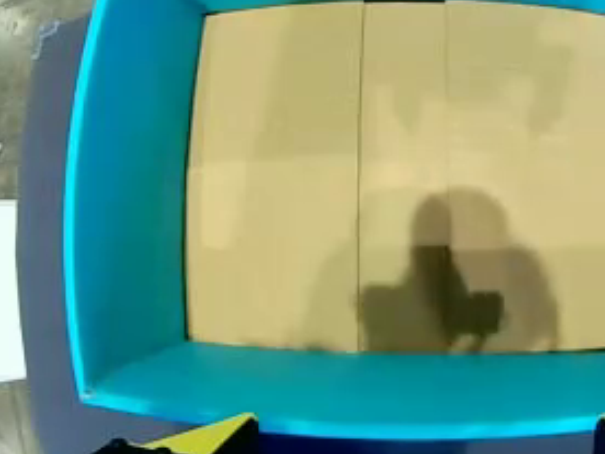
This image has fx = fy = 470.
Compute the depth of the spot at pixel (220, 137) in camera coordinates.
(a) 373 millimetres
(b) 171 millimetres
(a) 373 millimetres
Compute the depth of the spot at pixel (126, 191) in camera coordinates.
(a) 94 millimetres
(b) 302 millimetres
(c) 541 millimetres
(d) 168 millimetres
(b) 302 millimetres
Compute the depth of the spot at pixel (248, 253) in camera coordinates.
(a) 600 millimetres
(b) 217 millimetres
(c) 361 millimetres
(c) 361 millimetres
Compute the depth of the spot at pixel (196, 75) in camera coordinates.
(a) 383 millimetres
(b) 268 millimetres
(a) 383 millimetres
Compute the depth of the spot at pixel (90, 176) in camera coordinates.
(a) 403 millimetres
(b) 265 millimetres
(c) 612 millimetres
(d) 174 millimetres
(b) 265 millimetres
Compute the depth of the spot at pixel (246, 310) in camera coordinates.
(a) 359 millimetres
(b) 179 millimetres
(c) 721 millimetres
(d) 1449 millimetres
(a) 359 millimetres
